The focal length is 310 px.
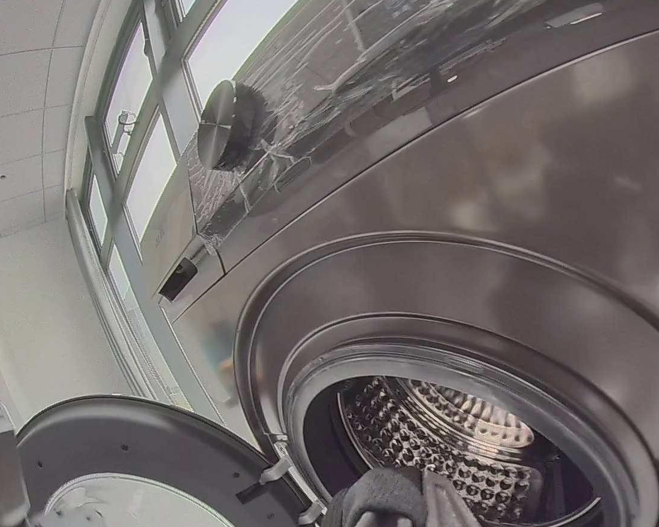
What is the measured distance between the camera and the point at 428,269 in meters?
0.152

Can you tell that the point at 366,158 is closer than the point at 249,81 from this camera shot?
Yes

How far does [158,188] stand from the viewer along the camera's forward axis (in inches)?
72.76

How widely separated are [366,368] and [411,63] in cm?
17.2

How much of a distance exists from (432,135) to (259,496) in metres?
0.380

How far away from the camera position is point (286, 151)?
176mm

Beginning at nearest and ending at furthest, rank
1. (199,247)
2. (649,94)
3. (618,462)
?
(649,94) < (618,462) < (199,247)

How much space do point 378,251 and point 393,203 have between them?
29 millimetres

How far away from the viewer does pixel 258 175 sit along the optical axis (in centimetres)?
19.6

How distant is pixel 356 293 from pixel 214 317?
0.175 metres

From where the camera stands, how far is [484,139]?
11.3 cm

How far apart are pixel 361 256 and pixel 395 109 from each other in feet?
0.258

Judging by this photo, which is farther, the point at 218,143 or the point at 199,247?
the point at 199,247

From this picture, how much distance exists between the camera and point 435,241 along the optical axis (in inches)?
5.60

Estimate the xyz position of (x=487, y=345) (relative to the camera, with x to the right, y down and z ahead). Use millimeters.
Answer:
(82, 42, 144)

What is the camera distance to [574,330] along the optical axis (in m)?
0.110

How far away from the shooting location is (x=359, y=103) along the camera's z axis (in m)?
0.140

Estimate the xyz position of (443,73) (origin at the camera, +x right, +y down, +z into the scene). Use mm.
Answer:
(42, -80, 114)

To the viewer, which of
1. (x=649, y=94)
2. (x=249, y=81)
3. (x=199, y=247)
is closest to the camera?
(x=649, y=94)

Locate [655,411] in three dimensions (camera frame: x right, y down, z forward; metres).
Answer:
(0.154, 0.068, 0.085)

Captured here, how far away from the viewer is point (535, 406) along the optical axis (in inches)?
4.97

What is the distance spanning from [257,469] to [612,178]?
398mm

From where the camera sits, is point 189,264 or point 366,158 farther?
point 189,264
